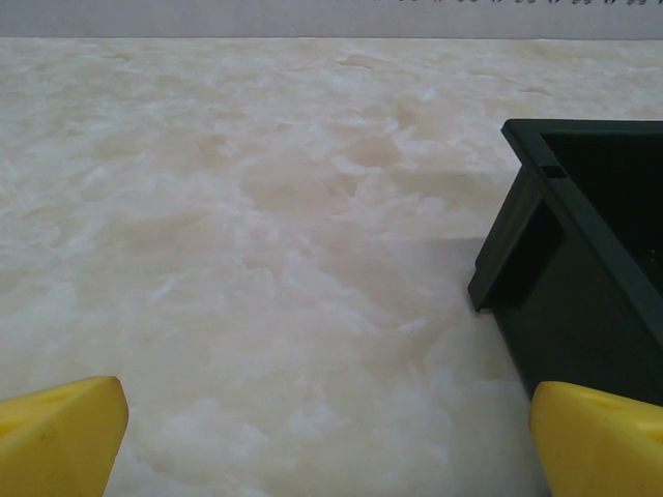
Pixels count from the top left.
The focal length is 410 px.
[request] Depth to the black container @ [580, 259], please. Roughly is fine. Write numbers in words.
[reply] thirteen centimetres
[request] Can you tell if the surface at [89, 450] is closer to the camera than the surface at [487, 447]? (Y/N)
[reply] Y
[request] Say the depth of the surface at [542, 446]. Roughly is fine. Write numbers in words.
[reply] nine centimetres
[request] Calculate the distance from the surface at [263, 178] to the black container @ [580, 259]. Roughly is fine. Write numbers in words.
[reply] eighteen centimetres
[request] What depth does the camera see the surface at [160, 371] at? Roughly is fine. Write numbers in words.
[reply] seventeen centimetres
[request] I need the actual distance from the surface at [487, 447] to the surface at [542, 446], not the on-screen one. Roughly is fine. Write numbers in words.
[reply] seven centimetres
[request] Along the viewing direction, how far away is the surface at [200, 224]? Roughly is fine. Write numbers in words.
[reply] twenty-two centimetres
